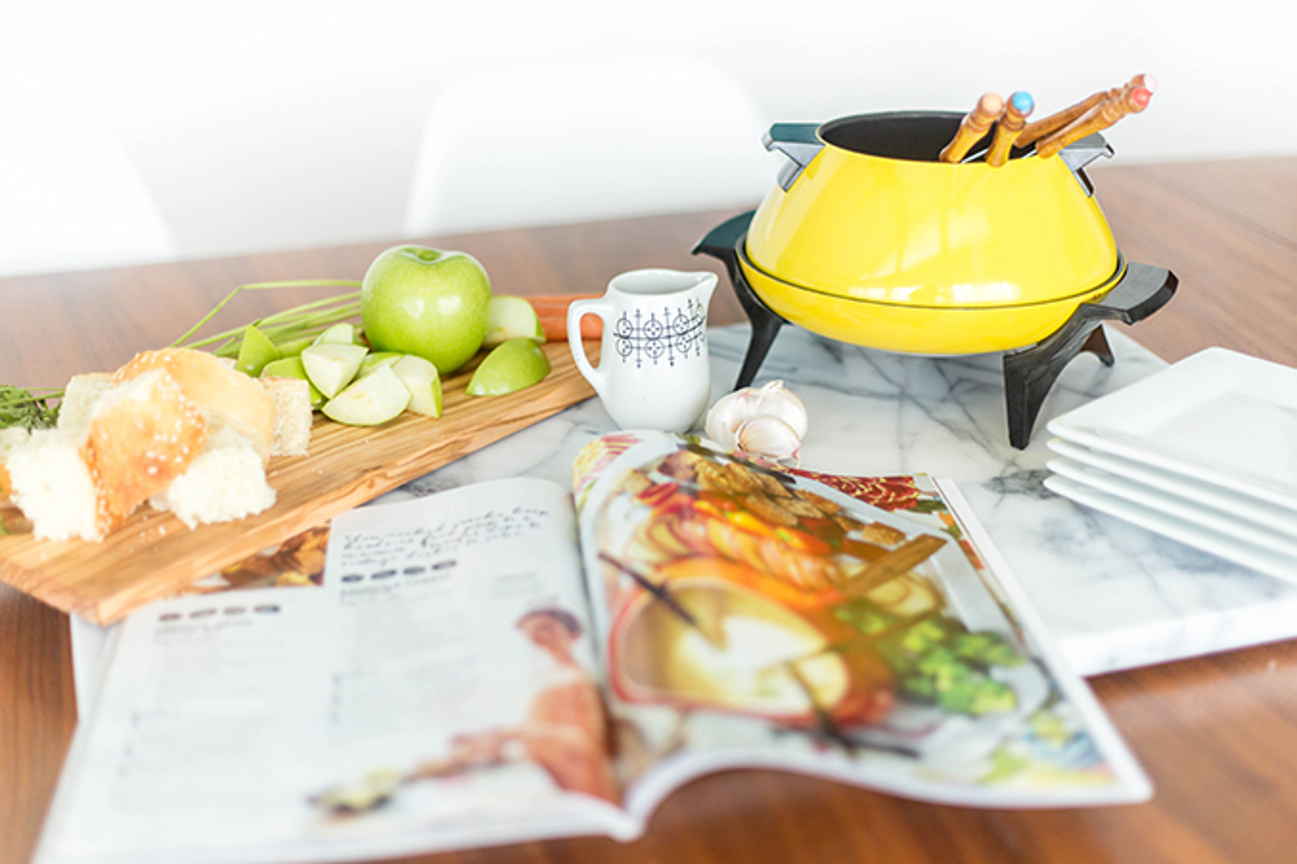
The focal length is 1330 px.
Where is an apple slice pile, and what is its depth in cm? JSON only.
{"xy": [397, 372], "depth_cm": 77.4}
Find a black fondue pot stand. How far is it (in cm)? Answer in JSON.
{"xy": [1016, 364], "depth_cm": 73.8}
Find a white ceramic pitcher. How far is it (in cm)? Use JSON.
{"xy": [650, 347], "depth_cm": 73.7}
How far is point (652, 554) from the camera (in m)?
0.598
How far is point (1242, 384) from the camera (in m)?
0.713
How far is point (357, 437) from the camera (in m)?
0.749
